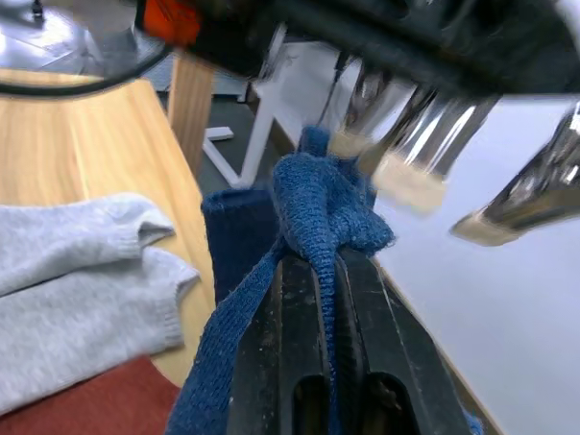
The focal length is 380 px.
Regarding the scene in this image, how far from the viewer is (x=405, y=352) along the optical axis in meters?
0.062

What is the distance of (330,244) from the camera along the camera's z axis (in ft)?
0.295

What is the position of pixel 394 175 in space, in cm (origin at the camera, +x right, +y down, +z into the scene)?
(2.6, -1.1, 9.5)

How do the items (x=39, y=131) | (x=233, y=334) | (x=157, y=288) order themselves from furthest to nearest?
(x=39, y=131) → (x=157, y=288) → (x=233, y=334)

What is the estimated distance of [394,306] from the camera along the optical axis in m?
0.071

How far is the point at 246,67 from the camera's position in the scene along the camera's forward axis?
0.274 feet

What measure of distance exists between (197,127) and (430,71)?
41.7cm

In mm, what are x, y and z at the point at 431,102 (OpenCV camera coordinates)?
(35, -28, 92)

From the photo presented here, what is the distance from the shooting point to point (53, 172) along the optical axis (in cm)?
33.8

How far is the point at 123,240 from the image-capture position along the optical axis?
0.268 metres

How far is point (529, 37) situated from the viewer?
0.248ft

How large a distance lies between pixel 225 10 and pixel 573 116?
0.309 ft

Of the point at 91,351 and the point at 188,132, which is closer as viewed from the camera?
the point at 91,351

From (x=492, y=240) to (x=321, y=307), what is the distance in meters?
0.096

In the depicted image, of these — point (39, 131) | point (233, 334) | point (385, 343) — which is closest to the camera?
point (385, 343)

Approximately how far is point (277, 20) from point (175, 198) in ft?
0.996

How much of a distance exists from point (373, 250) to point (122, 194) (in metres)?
0.285

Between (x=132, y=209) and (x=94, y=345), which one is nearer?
(x=94, y=345)

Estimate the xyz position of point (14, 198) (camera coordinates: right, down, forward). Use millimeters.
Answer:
(-223, -16, 301)

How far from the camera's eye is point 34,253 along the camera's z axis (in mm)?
260

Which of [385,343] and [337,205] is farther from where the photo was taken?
[337,205]

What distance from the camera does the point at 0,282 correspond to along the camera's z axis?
0.772ft
